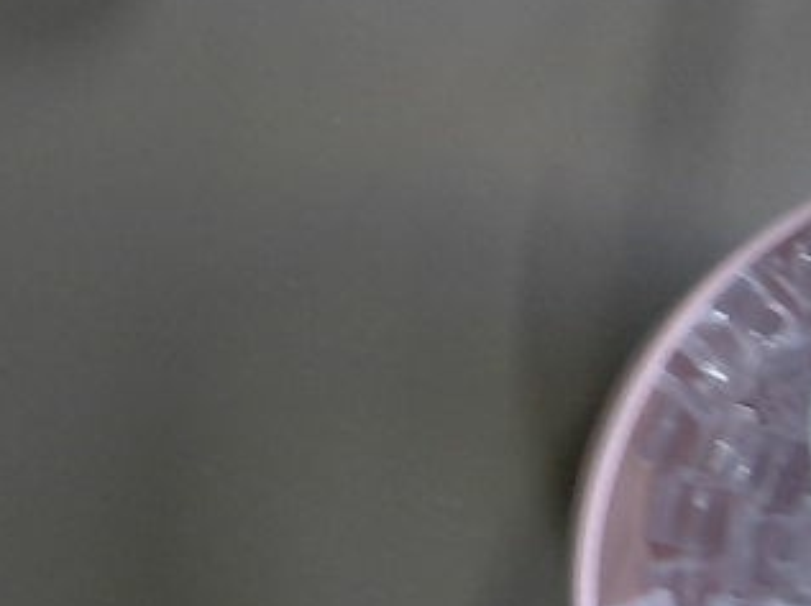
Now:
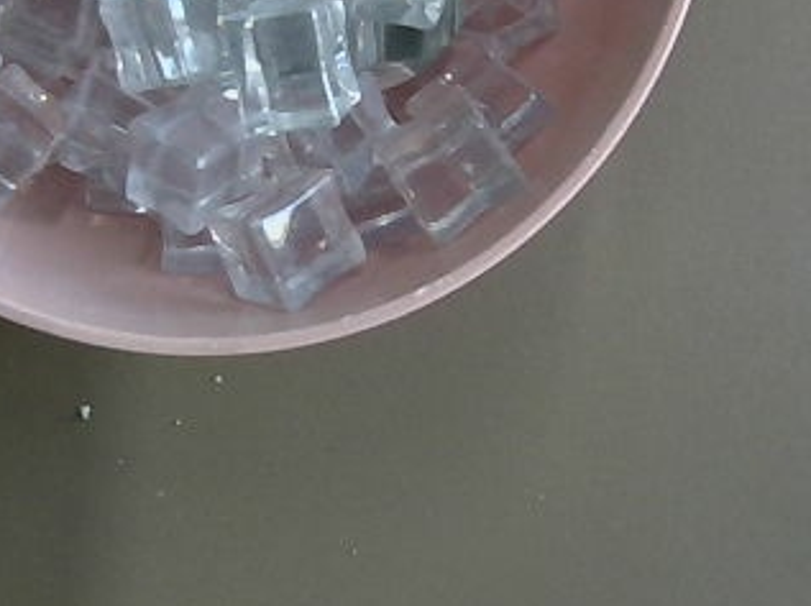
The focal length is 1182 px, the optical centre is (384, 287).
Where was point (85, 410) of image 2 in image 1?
out of view
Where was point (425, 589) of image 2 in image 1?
out of view
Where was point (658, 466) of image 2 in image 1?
out of view
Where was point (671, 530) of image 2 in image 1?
out of view
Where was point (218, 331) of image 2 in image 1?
out of view
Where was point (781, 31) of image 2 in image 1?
out of view
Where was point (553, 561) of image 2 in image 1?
out of view
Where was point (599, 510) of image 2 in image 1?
out of view
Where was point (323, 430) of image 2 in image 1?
out of view
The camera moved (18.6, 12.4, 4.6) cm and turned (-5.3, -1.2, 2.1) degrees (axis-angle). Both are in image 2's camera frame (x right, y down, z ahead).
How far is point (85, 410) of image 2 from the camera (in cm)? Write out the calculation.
Match in image 1: out of view, so can't triangulate
Depth by eye ≈ 32.8 cm
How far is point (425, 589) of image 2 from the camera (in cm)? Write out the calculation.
Match in image 1: out of view, so can't triangulate
Depth by eye ≈ 33.6 cm
